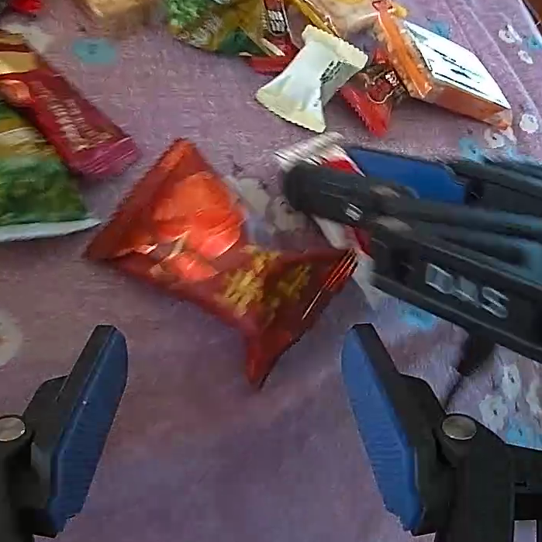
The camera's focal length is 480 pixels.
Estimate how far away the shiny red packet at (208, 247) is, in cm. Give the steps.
Physical span: about 6.9 cm
Edge pixels: (131, 189), (310, 325)
Span in the image = sqrt((310 - 131)^2 + (325 - 189)^2) = 225 px
Depth = focal length * physical span / span in the image = 480 * 6.9 / 225 = 14.7 cm
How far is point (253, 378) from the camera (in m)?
0.146
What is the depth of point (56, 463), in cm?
6.6
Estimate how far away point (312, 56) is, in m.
0.213
